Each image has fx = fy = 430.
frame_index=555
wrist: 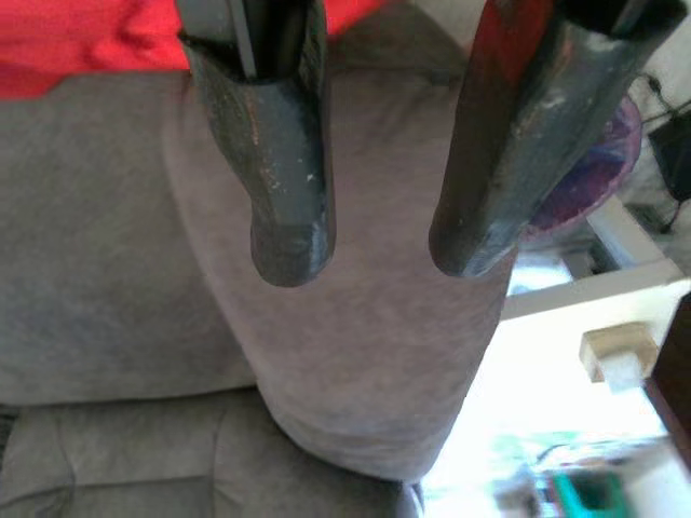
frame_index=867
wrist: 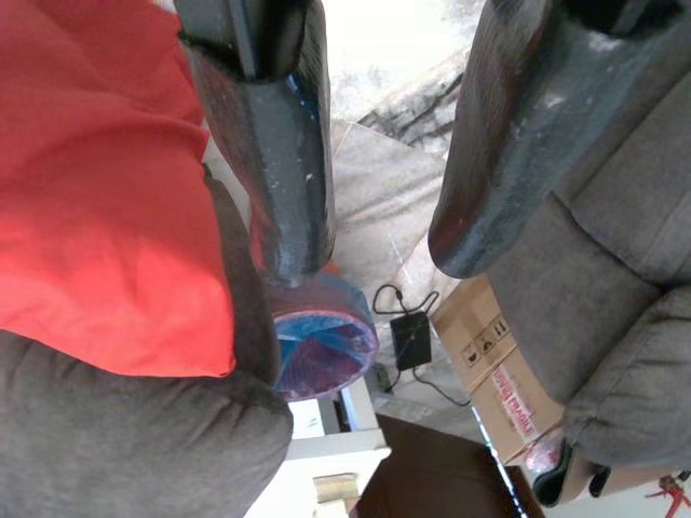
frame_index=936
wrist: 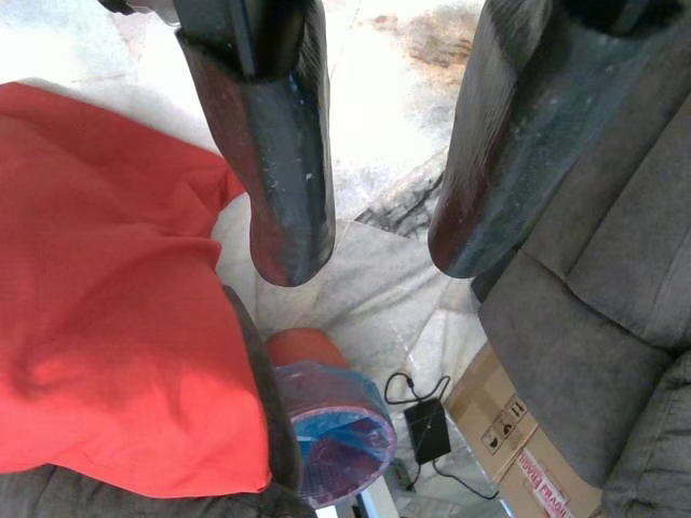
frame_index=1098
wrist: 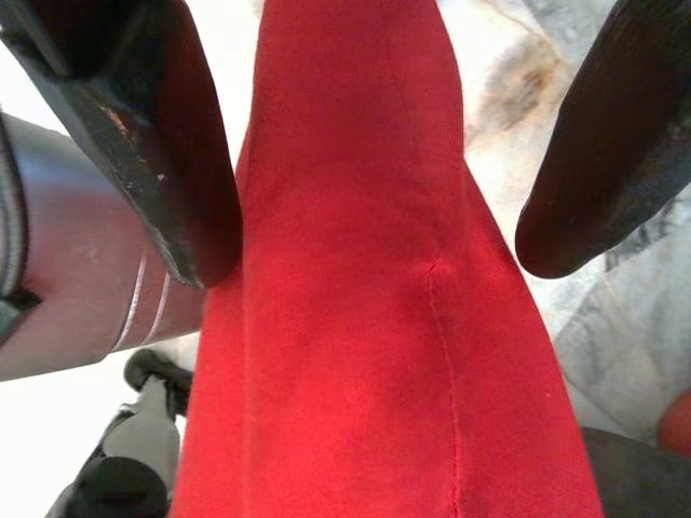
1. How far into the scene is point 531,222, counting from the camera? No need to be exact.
It's roughly 8 centimeters from the lens.
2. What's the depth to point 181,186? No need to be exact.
6 centimeters.
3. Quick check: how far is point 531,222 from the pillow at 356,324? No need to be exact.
About 4 centimeters, straight-line.
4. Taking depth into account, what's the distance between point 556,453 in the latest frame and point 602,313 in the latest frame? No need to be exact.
approx 75 centimeters
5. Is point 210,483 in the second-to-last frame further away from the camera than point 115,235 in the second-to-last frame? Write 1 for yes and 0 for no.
0
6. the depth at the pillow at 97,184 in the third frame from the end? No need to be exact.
Maybe 29 centimeters.
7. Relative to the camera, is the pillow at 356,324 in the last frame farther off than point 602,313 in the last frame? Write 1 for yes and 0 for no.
0
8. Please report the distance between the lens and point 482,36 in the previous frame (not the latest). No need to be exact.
That's 7 centimeters.
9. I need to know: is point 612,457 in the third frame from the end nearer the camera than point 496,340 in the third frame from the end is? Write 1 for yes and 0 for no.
1
